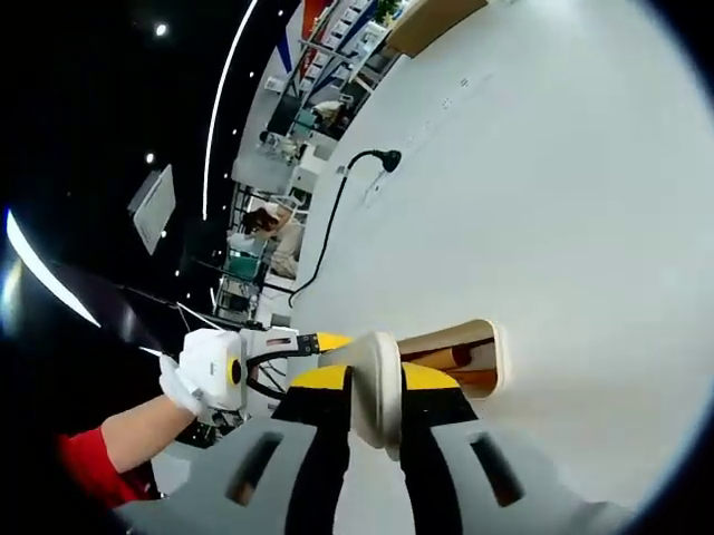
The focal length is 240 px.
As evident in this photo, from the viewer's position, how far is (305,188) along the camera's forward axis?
3543mm

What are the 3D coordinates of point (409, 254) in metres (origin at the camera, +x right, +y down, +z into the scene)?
(0.044, -0.005, 0.254)

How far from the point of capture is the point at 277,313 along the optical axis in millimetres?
1905

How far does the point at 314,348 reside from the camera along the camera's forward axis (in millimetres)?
231

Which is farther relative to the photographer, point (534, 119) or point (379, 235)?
point (379, 235)

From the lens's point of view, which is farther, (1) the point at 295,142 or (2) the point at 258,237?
(1) the point at 295,142

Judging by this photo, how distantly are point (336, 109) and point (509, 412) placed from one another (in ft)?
15.847

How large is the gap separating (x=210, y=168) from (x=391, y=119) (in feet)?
17.622

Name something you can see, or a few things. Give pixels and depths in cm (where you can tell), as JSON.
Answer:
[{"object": "case", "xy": [379, 385], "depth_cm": 8.5}, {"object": "red sleeve", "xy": [106, 463]}]

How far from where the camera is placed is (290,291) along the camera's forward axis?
6.595ft

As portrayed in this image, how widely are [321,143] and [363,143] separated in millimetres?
3880

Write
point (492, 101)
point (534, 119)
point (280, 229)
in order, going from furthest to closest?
point (280, 229) → point (492, 101) → point (534, 119)

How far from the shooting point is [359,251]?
37.1 cm

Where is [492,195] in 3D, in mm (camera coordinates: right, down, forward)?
(103, -53, 174)

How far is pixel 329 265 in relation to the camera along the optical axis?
1.595ft

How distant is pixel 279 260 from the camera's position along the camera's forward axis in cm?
220.5

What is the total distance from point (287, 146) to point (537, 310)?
4.922 metres

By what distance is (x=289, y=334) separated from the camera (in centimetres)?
22.9
